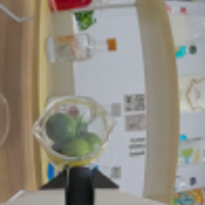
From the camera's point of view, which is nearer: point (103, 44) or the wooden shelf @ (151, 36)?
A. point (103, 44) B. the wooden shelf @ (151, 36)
A

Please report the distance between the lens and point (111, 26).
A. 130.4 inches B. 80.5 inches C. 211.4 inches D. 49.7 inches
B

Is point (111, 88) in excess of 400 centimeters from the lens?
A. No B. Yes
A

